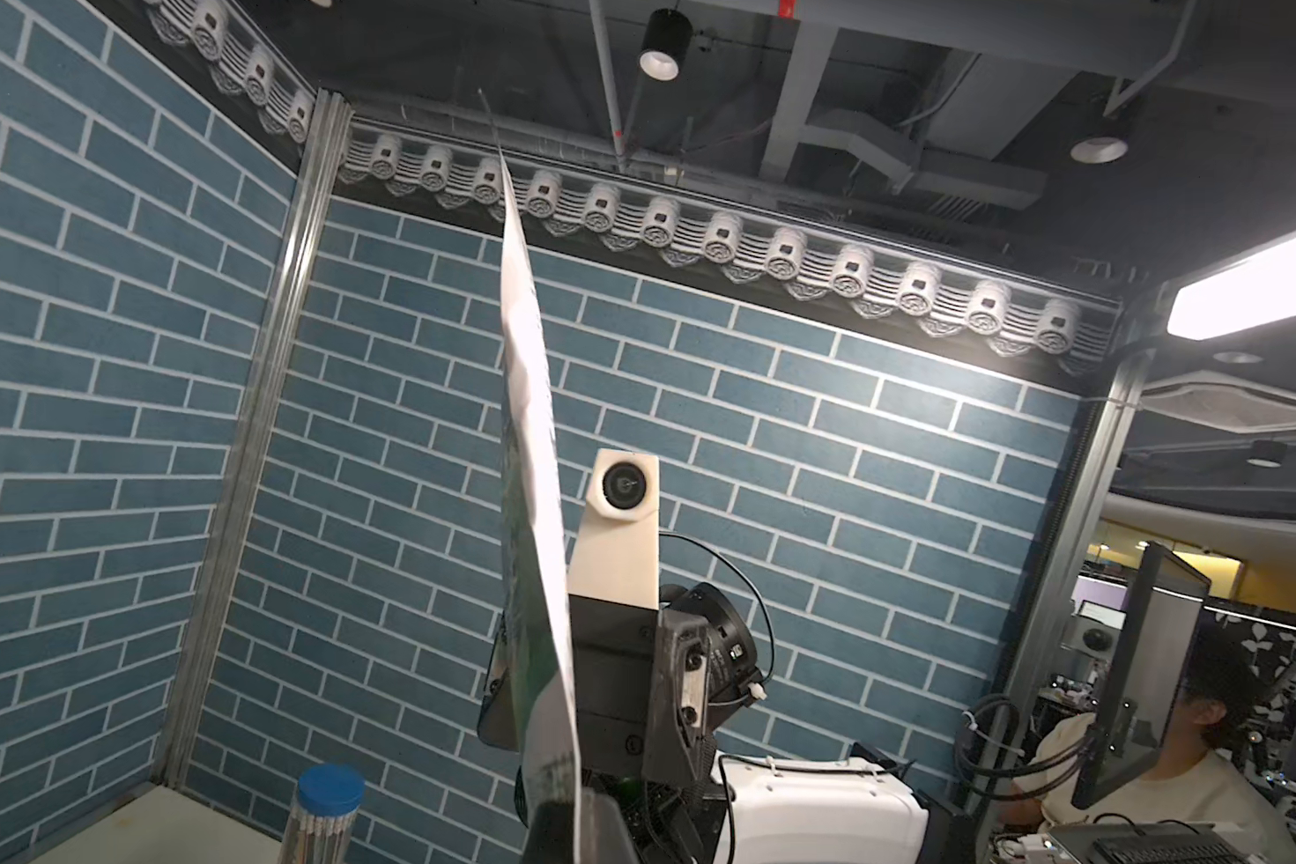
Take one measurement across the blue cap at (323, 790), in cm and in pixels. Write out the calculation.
Actual size ~ 6.5 cm
Endpoints: (297, 790), (363, 790)
Apparent size = 363 - 297 = 66 px
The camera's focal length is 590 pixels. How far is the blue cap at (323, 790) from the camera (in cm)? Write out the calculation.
Depth = focal length * actual size / apparent size = 590 * 6.5 / 66 = 58.1 cm
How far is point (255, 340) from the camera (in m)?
0.821
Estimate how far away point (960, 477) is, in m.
0.699
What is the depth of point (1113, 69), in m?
1.696
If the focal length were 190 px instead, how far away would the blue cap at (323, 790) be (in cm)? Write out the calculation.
Depth = focal length * actual size / apparent size = 190 * 6.5 / 66 = 18.7 cm
